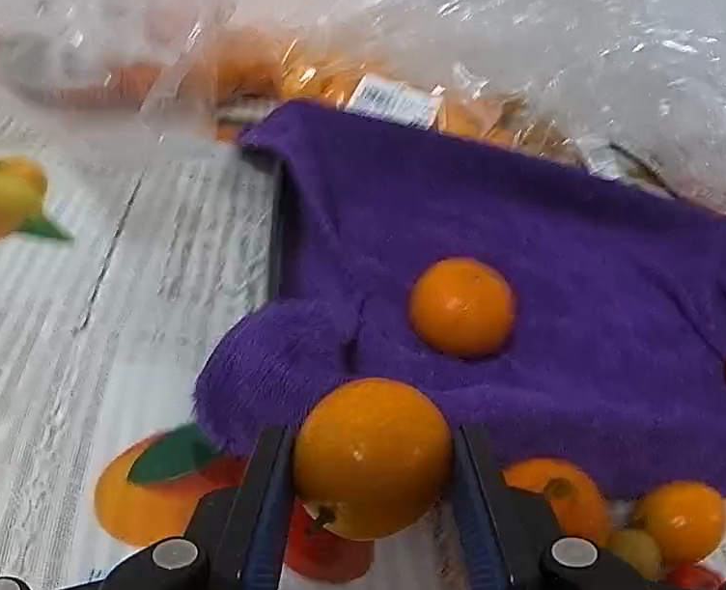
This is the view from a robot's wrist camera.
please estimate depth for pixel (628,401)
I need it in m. 0.240 meters.
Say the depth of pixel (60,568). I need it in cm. Roughly 12.9 centimeters from the viewpoint.
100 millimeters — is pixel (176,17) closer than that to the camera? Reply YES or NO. NO
